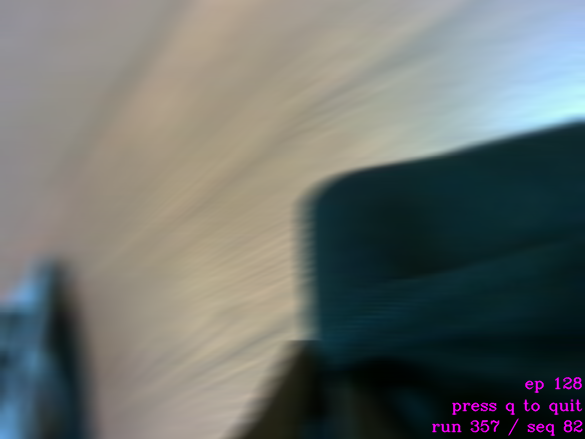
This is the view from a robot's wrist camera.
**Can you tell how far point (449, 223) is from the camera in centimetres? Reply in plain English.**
Measured from the camera, point (449, 223) is 16.4 cm away.

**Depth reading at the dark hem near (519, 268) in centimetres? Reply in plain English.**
In this image, the depth of the dark hem near (519, 268) is roughly 13.5 cm.

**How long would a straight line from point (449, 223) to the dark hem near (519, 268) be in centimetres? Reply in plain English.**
The Euclidean distance from point (449, 223) to the dark hem near (519, 268) measures 3.6 cm.

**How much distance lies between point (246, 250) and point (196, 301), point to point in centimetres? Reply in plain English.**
The straight-line distance between point (246, 250) and point (196, 301) is 8.0 cm.

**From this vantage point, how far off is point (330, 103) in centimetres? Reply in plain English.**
The camera is separated from point (330, 103) by 22.9 cm.

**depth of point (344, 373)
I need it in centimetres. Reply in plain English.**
Point (344, 373) lies at roughly 7.2 cm from the camera.

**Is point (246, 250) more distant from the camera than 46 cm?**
No

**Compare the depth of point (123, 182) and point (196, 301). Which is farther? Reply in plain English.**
Of the two, point (123, 182) and point (196, 301), the farther is point (123, 182).

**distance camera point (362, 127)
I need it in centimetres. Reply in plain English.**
The camera is separated from point (362, 127) by 21.5 cm.

